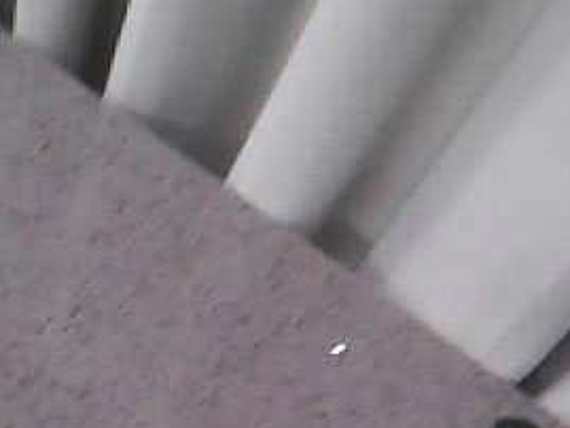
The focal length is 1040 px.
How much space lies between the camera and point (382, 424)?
1.583 ft

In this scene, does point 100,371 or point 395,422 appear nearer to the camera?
point 100,371

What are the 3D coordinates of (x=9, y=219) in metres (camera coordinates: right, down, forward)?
(-0.129, 0.002, 0.486)

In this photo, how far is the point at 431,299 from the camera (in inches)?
20.86

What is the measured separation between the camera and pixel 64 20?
1.849ft

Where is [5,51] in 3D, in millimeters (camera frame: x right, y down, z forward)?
(-148, -86, 553)

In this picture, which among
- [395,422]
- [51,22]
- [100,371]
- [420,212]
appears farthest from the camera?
[51,22]

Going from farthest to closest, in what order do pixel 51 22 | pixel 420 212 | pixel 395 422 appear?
1. pixel 51 22
2. pixel 420 212
3. pixel 395 422

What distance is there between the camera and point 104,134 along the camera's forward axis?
0.538 metres

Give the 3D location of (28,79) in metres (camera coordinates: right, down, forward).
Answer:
(-0.134, -0.070, 0.546)

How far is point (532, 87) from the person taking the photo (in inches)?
17.54

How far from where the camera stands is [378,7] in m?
0.442

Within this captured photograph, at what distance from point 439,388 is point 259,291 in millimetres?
99

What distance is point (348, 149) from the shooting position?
1.685ft

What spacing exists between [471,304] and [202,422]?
0.146 meters

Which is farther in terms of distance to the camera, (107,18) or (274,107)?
(107,18)

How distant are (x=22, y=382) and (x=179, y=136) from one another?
7.30 inches

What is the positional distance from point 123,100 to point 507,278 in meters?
0.224

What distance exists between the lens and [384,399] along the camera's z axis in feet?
1.615

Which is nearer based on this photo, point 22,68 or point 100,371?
point 100,371

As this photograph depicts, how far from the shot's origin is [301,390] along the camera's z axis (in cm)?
48.0

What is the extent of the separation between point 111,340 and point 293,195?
0.417 ft

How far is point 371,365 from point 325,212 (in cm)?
9.1
